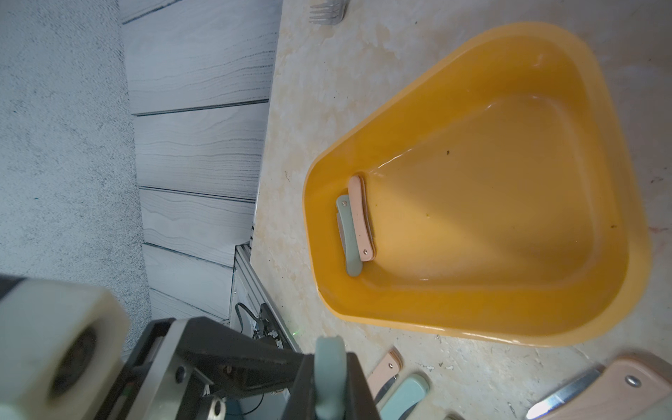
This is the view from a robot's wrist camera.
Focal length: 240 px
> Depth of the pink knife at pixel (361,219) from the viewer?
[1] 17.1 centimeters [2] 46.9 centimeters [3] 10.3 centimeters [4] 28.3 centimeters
4
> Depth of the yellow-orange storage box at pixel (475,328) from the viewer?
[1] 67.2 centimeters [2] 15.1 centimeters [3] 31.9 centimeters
2
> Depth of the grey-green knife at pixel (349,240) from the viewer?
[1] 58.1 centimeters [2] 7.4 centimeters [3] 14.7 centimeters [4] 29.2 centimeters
4
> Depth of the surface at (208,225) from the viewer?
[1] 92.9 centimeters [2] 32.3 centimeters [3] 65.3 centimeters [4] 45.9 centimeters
3
